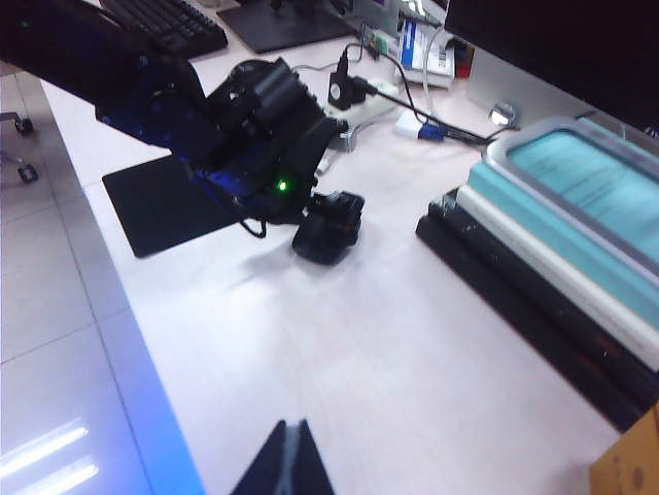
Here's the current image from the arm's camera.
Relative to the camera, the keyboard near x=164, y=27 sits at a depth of 90 cm.
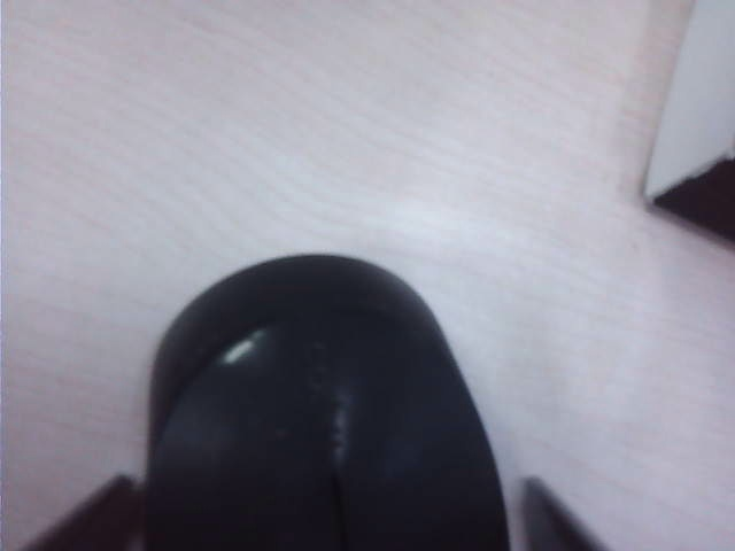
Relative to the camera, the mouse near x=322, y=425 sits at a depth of 8 cm.
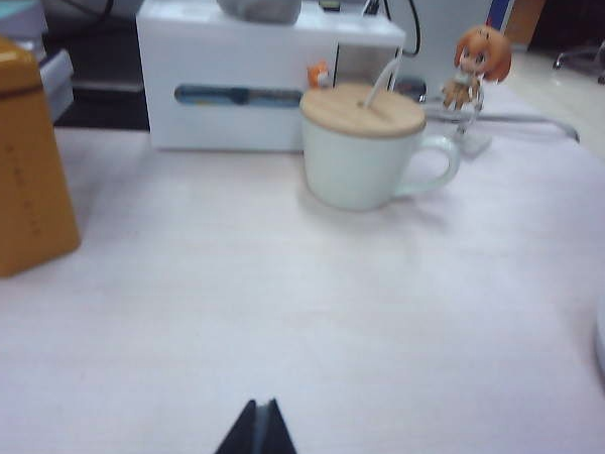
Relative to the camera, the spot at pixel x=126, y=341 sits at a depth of 26 cm.
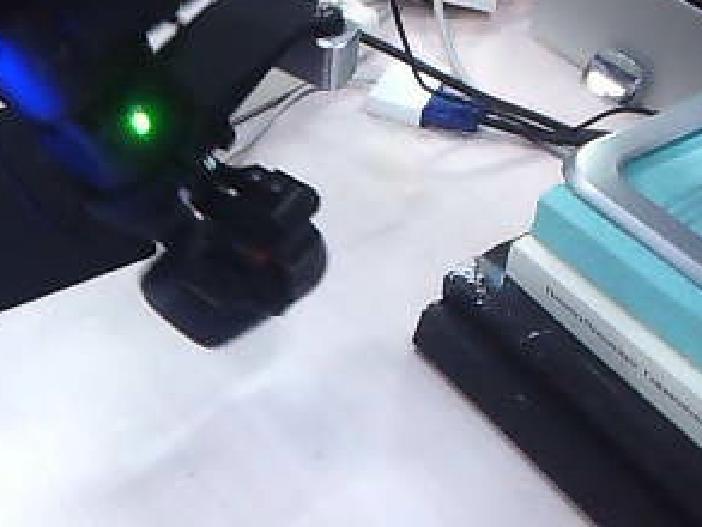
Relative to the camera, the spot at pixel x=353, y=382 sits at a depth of 56 cm.
